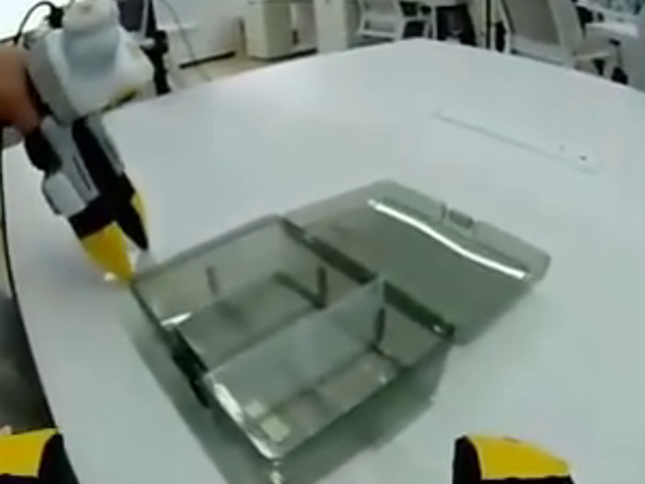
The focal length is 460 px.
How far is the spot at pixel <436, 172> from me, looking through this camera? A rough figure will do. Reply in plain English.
That's 479 mm.
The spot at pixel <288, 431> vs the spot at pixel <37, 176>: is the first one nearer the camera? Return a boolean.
True
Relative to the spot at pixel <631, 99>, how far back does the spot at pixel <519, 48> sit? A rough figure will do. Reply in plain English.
1186 mm more distance.
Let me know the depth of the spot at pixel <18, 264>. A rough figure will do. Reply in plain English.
About 363 mm.
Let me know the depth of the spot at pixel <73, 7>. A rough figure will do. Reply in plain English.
235 mm from the camera.
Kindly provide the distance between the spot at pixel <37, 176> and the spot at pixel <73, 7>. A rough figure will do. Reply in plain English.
About 397 mm apart.
